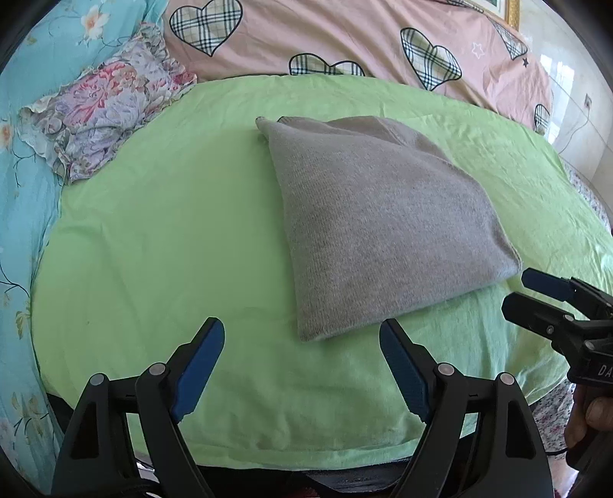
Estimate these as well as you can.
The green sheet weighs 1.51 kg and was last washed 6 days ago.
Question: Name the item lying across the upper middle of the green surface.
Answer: A grey folded garment

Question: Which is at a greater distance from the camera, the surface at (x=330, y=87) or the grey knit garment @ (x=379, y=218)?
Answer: The surface at (x=330, y=87).

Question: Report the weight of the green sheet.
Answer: 1.51 kg

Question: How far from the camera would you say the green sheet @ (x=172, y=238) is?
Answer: 20.7 centimeters.

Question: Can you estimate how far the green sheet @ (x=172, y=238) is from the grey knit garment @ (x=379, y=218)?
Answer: 18.8 centimeters.

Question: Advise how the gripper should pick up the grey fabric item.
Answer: Pinch a thick fold of the fabric gently and lift it slowly so it doesn't slip or snag.

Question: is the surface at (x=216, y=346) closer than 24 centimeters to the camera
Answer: Yes.

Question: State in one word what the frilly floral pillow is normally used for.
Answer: Resting

